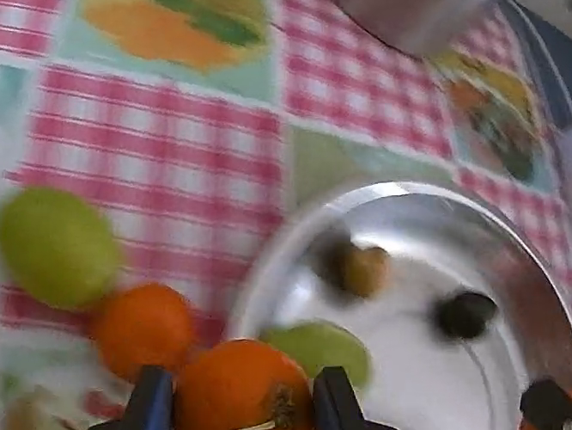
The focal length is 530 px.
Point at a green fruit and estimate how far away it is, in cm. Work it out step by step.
Position in the image: (62, 254)
Edge pixels: (14, 279), (102, 214)
Apparent size = √((102 − 14)² + (279 − 214)²) = 109 px
Actual size ≈ 3.8 cm
Distance from the camera = focal length × actual size / apparent size = 530 × 3.8 / 109 = 18.5 cm
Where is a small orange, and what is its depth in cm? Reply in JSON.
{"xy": [243, 390], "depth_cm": 11.6}
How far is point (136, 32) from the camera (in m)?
0.25
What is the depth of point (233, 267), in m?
0.23
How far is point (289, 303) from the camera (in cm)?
22.7
